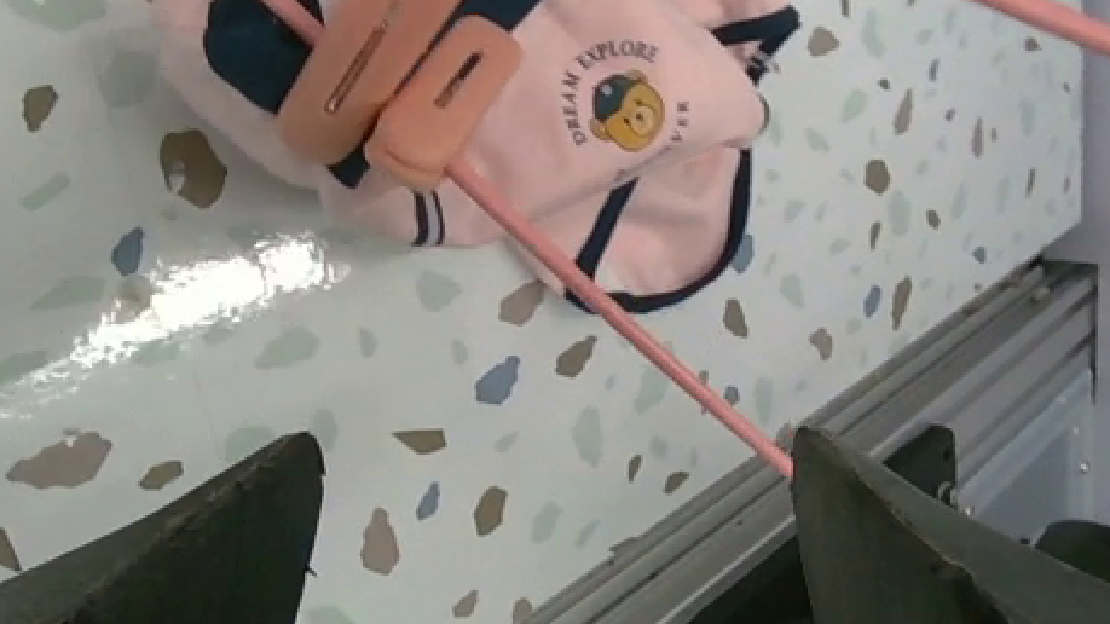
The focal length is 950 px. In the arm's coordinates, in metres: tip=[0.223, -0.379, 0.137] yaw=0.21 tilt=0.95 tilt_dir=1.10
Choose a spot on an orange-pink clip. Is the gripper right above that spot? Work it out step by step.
Orange-pink clip: pixel (426, 126)
Where the gripper would land: (245, 325)
Error right in the image: about -0.007 m (as if seen from straight overhead; perspective puts the point's pixel right of the landing spot)
Error up in the image: about 0.049 m
Image right, in the arm's axes = (cos(yaw), sin(yaw)) = (cos(0.21), sin(0.21)) = (0.978, 0.208)
Image up, in the arm's axes = (-sin(yaw), cos(yaw)) = (-0.208, 0.978)
Move = error right * image right + error up * image up = -0.007 * (0.978, 0.208) + 0.049 * (-0.208, 0.978) = (-0.017, 0.046) m
New position = tip + move = (0.223, -0.379) + (-0.017, 0.046) = (0.206, -0.333) m
Distance to move = sqrt((-0.017)^2 + 0.046^2) = 0.049 m
Lined up (within 0.02 m)? 0.049 >= 0.02, so no
